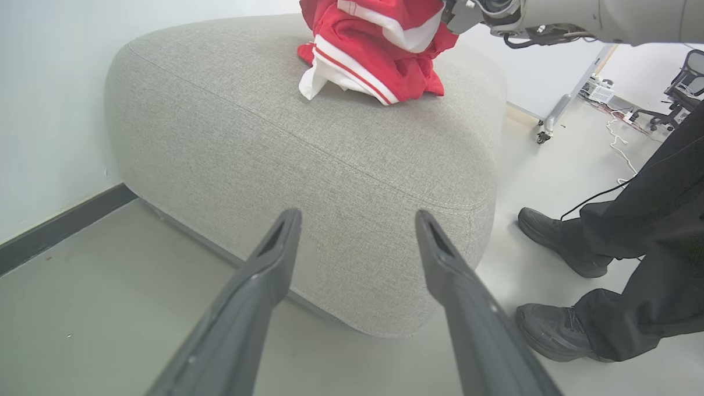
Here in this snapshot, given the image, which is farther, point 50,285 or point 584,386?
point 584,386

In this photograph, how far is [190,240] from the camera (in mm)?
537

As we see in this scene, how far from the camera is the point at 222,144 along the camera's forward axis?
0.328m

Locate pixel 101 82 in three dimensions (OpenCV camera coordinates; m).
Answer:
(-0.380, -0.175, 0.420)

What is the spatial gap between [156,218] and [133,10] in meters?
0.354

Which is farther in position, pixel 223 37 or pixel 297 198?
pixel 223 37

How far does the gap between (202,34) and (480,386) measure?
1.594 feet

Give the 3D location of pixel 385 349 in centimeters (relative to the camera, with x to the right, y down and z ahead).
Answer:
(6.0, 27.2, 49.6)

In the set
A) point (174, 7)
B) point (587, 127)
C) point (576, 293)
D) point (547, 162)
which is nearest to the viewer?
point (174, 7)

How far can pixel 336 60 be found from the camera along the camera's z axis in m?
0.296

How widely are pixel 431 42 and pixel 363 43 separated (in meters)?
0.094

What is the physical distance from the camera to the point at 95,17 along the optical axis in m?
0.375

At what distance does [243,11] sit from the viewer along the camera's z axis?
595 mm

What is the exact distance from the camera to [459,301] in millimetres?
87

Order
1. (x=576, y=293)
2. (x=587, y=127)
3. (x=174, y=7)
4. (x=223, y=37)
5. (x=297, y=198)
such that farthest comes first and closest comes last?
(x=587, y=127), (x=576, y=293), (x=174, y=7), (x=223, y=37), (x=297, y=198)

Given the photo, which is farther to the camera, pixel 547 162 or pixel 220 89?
pixel 547 162

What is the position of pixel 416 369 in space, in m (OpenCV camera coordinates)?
(0.115, 0.305, 0.486)

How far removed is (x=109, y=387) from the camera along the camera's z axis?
0.346m

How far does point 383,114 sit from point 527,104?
5.156ft

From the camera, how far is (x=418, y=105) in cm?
39.3

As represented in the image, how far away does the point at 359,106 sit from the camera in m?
0.348

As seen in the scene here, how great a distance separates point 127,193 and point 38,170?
15.6 centimetres

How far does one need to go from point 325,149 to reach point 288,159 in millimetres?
43
